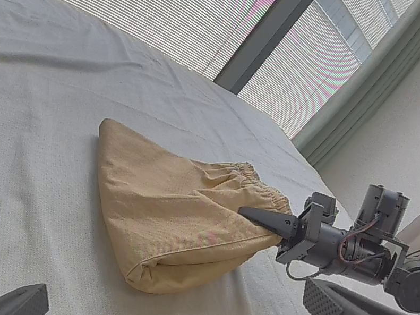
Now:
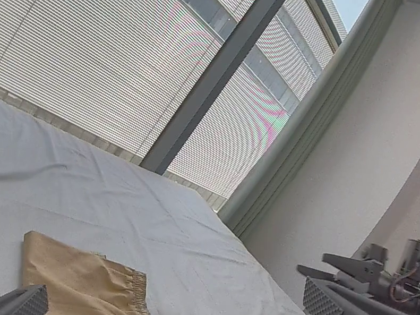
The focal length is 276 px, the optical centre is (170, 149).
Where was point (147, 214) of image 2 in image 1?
[231, 129]
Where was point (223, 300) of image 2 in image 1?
hidden
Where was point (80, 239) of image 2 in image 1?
[167, 142]
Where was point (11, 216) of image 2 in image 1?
[84, 107]
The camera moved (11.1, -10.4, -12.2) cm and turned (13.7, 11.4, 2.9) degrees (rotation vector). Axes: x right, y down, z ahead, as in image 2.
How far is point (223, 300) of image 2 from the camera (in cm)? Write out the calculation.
Match in image 1: hidden, so can't triangulate
Depth ≈ 78.6 cm
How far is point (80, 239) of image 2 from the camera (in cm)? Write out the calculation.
Match in image 1: (167, 142)
Lens distortion: too large to triangulate
Depth ≈ 64.3 cm
